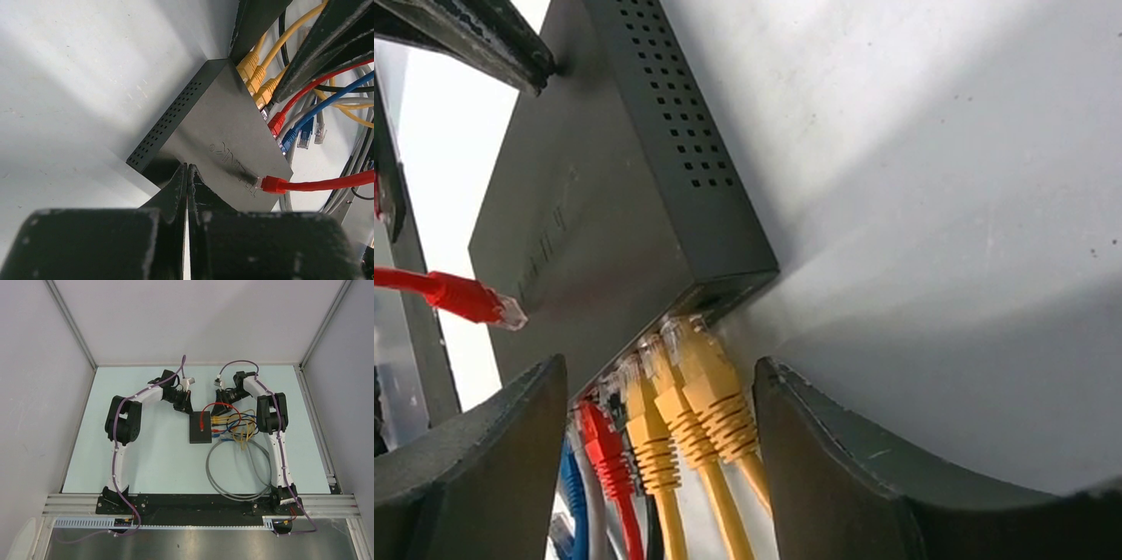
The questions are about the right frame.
The red plug at x=598, y=432: nearer than 1.8 inches to the end effector's fingertips? No
